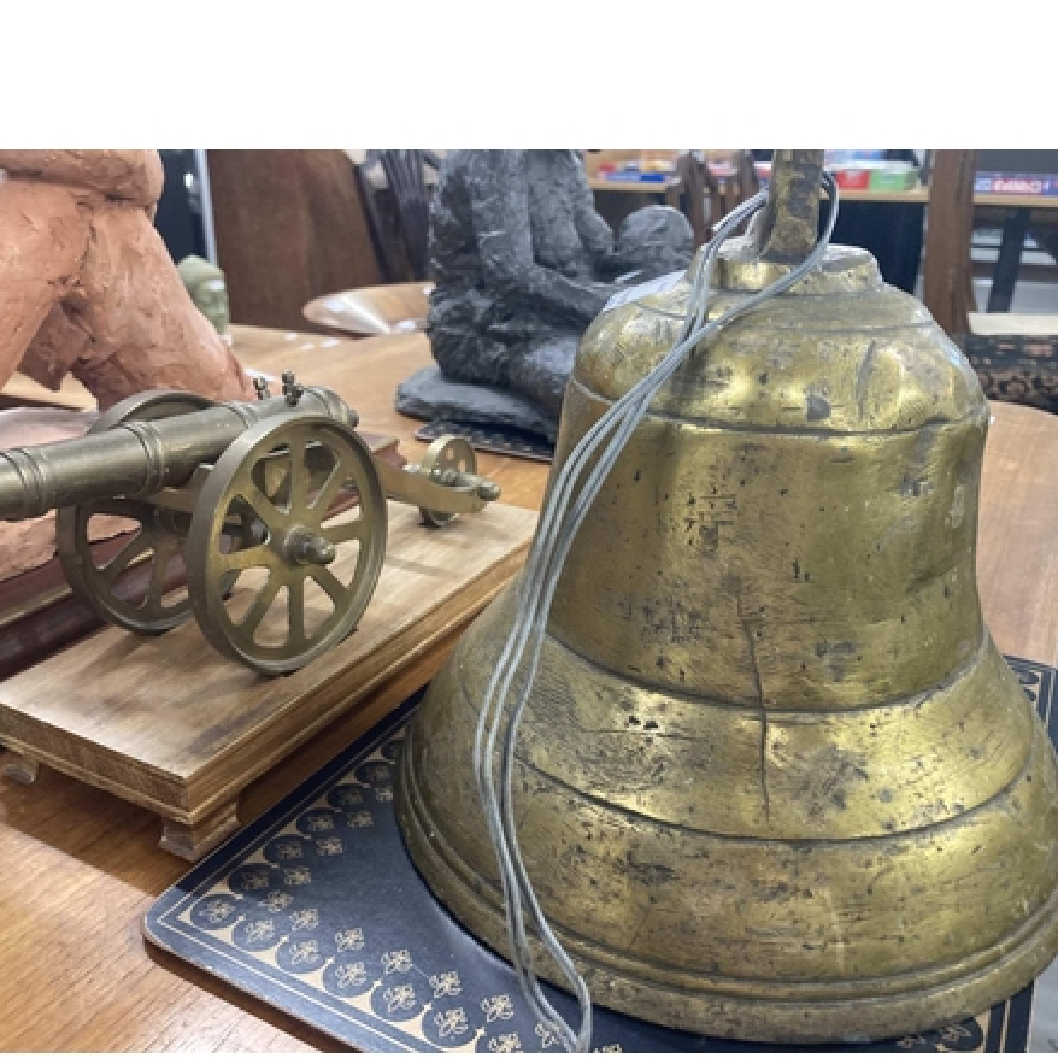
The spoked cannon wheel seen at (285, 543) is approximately 13 cm in width.
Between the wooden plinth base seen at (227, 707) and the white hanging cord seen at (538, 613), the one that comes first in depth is the white hanging cord.
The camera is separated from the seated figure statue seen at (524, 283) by 131 cm.
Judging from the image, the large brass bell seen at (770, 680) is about 33 cm long.
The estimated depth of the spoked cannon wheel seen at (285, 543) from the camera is 79 cm.
